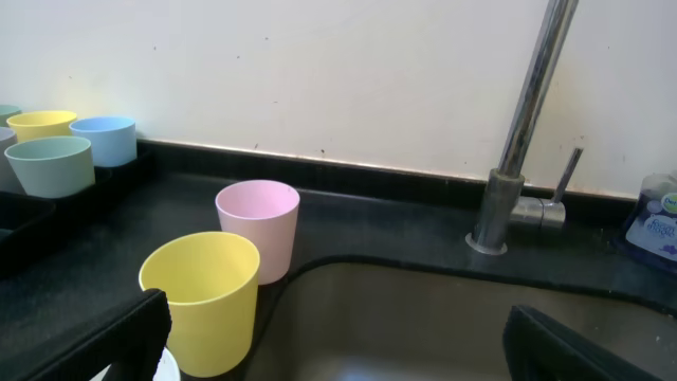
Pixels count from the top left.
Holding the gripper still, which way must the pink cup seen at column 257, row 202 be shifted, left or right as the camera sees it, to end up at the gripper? right
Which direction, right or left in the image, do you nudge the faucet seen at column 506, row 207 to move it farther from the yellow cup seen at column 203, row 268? right
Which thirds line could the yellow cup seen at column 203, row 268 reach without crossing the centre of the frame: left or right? left
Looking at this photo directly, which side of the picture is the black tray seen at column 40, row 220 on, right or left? left
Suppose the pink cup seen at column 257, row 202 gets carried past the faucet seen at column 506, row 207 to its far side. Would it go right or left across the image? right
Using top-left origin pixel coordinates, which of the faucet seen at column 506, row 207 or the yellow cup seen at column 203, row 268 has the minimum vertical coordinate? the faucet
